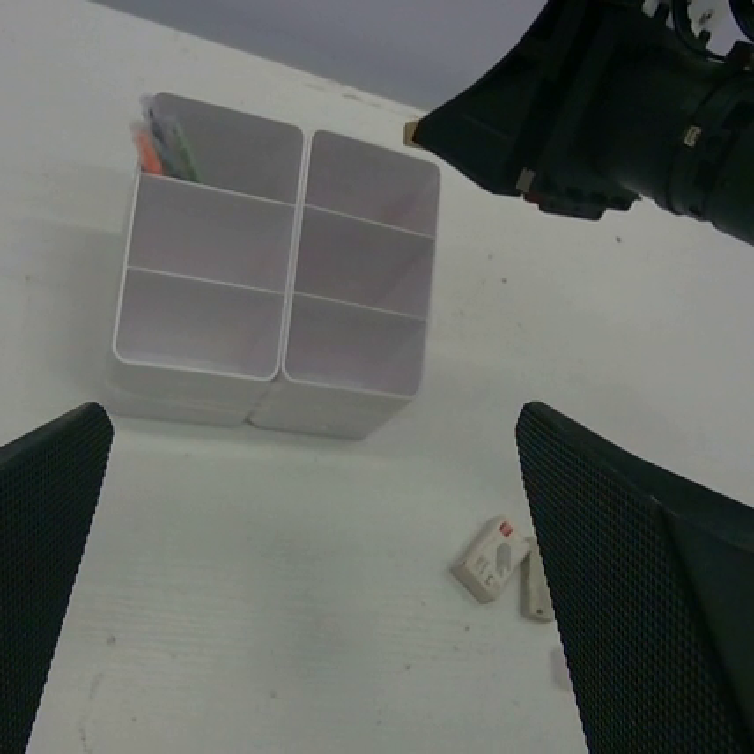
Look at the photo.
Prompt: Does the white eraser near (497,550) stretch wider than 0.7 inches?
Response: yes

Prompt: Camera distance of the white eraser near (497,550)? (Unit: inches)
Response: Depth: 18 inches.

